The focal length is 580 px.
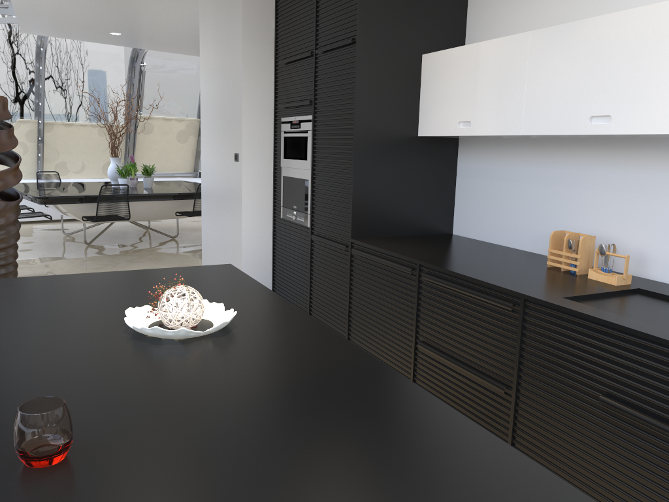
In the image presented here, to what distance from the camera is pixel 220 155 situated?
5377 millimetres

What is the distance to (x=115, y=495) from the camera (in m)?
0.95

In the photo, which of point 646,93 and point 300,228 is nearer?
point 646,93

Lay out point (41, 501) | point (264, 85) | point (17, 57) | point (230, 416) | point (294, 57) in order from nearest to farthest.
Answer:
point (41, 501) < point (230, 416) < point (294, 57) < point (264, 85) < point (17, 57)

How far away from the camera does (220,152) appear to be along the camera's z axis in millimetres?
5373

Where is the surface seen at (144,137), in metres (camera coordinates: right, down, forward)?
(-3.65, -2.18, 11.15)

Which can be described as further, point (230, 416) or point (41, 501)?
point (230, 416)

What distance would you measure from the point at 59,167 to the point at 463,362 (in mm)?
9664

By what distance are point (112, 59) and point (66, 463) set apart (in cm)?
1049

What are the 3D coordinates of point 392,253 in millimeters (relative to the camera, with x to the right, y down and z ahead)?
(331, 13, 3282)

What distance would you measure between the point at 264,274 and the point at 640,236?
3.07 metres

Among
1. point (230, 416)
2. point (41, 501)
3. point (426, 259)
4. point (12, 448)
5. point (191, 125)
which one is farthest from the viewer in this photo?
point (191, 125)

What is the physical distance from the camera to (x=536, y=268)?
2.94 m

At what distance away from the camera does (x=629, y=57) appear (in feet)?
7.98

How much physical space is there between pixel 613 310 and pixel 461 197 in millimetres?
1848

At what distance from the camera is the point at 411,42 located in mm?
3682

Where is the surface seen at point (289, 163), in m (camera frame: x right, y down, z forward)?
(-0.35, -0.69, 4.56)

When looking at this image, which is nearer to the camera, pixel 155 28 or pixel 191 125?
pixel 155 28

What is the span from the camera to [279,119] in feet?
15.6

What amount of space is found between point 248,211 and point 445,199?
5.64 ft

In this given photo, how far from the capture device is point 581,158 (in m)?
3.09

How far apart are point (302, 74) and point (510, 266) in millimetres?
2222

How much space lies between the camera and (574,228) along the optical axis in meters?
3.15
